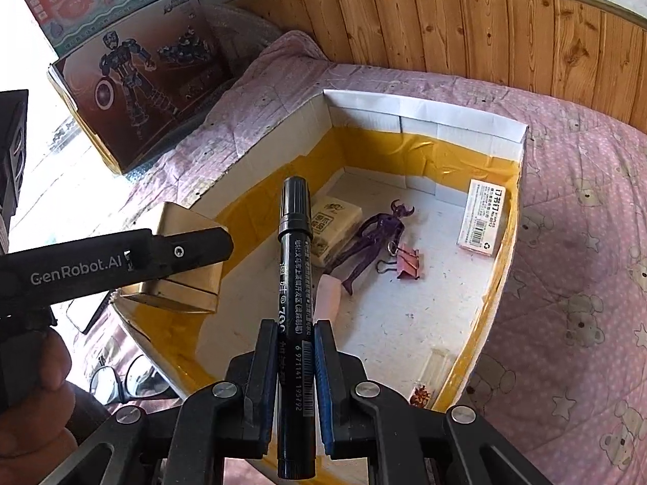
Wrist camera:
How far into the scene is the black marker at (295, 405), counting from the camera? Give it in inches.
4 in

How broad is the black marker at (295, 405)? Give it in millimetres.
13 mm

